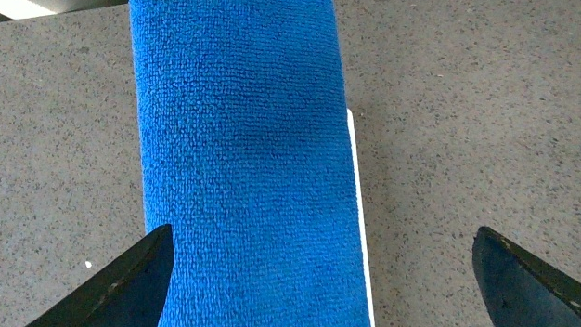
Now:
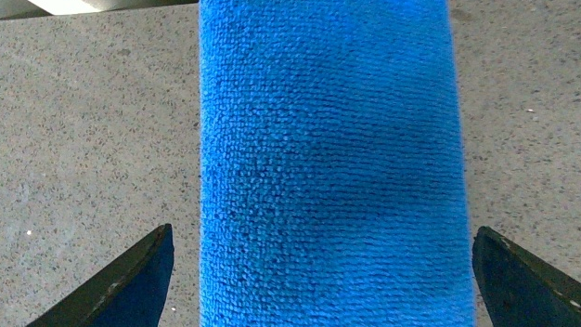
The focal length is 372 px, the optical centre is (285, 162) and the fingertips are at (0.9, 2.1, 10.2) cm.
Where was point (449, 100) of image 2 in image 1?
[331, 66]
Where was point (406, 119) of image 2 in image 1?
[294, 82]
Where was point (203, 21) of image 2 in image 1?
[132, 18]
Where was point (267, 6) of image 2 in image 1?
[180, 3]
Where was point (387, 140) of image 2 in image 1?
[279, 99]
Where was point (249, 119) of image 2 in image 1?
[170, 90]
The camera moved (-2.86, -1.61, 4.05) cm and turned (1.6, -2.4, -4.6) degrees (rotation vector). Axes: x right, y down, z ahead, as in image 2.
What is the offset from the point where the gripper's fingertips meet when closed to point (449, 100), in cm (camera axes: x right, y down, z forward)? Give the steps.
In image 1: (331, 66)
Lens distortion: small
Without the rotation = (331, 66) rotated by (-1.6, 2.4, 4.6) degrees = (354, 81)
Disparity in x = 354 − 449 = -95 px
Pixels from centre = 354 − 285 = 69 px
Depth = (focal length × move right − pixels from centre × move ahead) ÷ disparity = (372 × (-2.86) − 69 × 4.05) ÷ (-95) = (-1063.92 − 279.45) ÷ (-95) = -1343.37 ÷ (-95) = 14.1 cm
Right of the camera = (x − centre x) × depth ÷ focal length = (449 − 285) × 14.1 ÷ 372 = 6.2 cm
Down from the camera = (y − centre y) × depth ÷ focal length = (100 − 162) × 14.1 ÷ 372 = -2.3 cm
Offset = (right, down, depth) − fingertips = (6.2, -2.3, 14.1) − (0.9, 2.1, 10.2) = (5.3, -4.4, 3.9) cm
Between the fingers? no
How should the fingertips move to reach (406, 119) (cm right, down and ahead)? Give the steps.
In image 1: (294, 82)
Lens distortion: small
Without the rotation = (294, 82) rotated by (-1.6, 2.4, 4.6) degrees = (315, 94)
Disparity in x = 315 − 406 = -91 px
Pixels from centre = 315 − 285 = 30 px
Depth = (focal length × move right − pixels from centre × move ahead) ÷ disparity = (372 × (-2.86) − 30 × 4.05) ÷ (-91) = (-1063.92 − 121.5) ÷ (-91) = -1185.42 ÷ (-91) = 13.0 cm
Right of the camera = (x − centre x) × depth ÷ focal length = (406 − 285) × 13.0 ÷ 372 = 4.2 cm
Down from the camera = (y − centre y) × depth ÷ focal length = (119 − 162) × 13.0 ÷ 372 = -1.5 cm
Offset = (right, down, depth) − fingertips = (4.2, -1.5, 13.0) − (0.9, 2.1, 10.2) = (3.3, -3.6, 2.8) cm
Between the fingers? no
